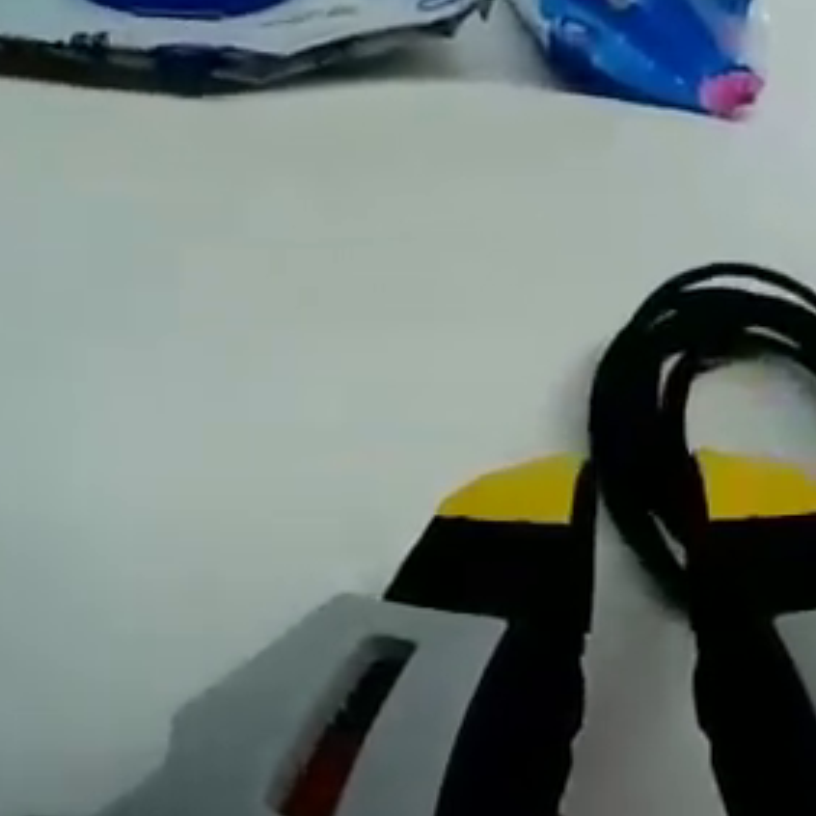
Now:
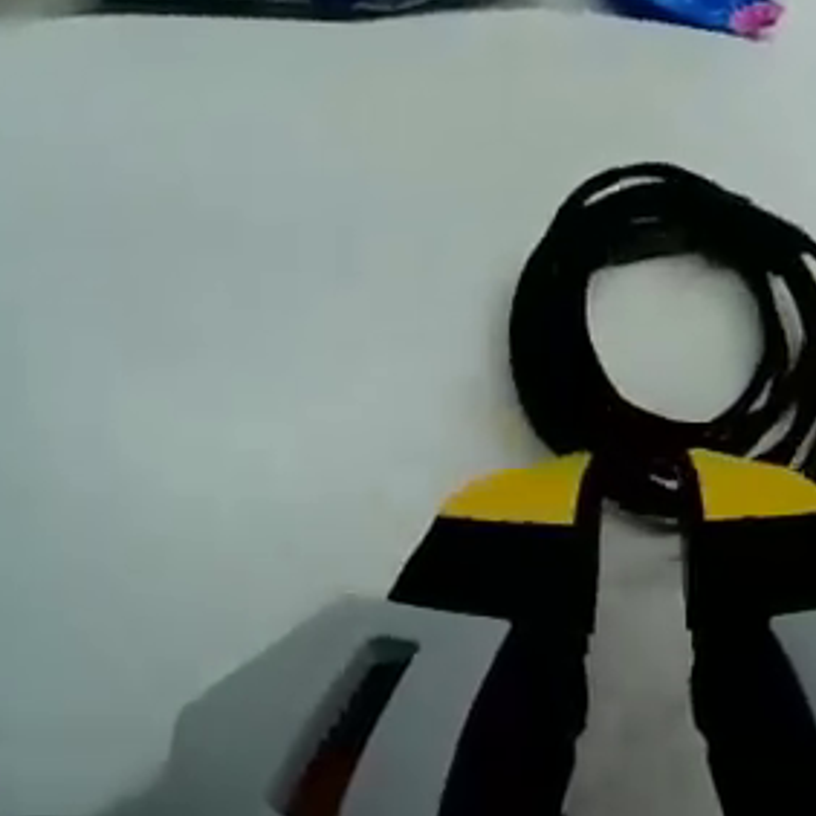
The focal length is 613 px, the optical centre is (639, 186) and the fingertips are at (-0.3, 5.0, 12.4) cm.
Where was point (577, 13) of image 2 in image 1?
[506, 84]
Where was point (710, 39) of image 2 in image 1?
[672, 118]
